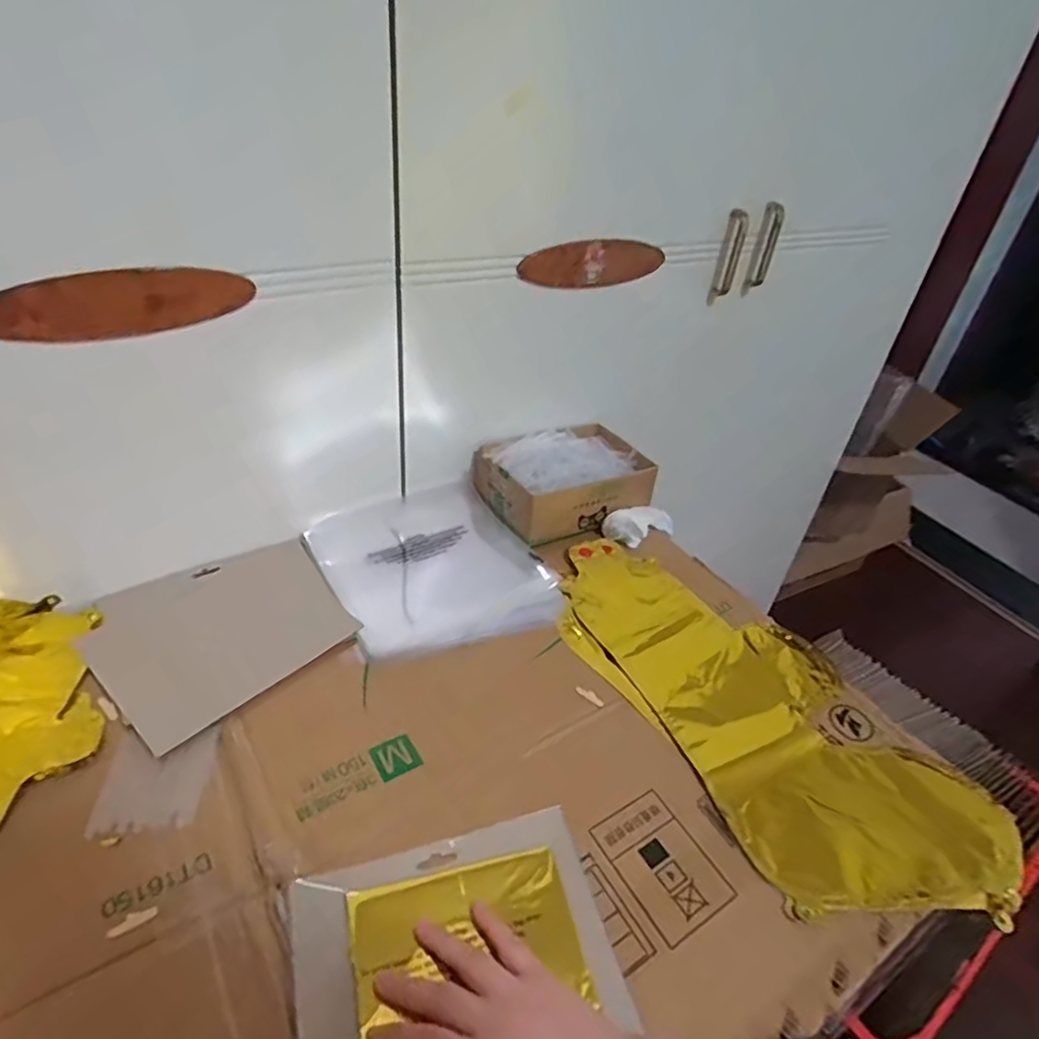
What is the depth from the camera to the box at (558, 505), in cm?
77.7
